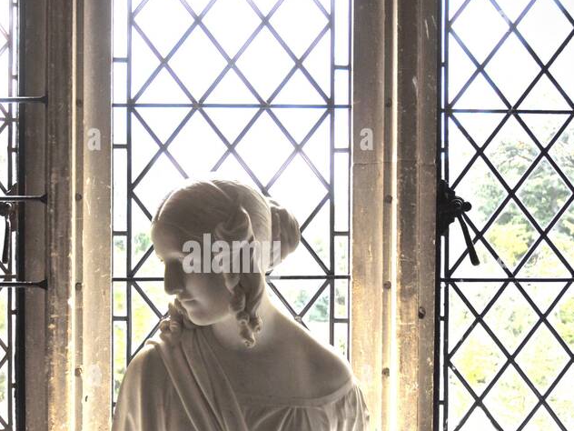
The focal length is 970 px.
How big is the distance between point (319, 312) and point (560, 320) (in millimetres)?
808

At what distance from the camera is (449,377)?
322 cm

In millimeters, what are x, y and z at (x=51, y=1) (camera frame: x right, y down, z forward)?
(-710, -641, 2962)

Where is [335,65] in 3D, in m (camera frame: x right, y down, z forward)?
(0.16, -0.48, 3.24)

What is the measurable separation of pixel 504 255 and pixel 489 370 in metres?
0.39

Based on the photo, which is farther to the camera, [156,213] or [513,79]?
[513,79]

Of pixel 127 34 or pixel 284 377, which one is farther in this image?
pixel 127 34

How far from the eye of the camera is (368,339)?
3.10 meters

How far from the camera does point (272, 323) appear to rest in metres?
2.55

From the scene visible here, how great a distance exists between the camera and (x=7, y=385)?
3.12 meters

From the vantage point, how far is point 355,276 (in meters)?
3.13

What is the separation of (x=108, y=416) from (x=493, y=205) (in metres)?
1.43

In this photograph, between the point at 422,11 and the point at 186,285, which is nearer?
the point at 186,285

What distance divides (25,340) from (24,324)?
2.1 inches

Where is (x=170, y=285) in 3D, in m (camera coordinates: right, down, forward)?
(-0.28, 0.17, 2.35)

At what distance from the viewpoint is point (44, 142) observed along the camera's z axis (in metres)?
3.04

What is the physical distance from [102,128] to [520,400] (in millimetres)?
1636

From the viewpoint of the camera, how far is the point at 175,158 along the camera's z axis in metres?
3.17

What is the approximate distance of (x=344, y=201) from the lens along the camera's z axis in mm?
3204

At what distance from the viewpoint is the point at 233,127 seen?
3194 mm

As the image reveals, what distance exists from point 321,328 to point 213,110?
79cm
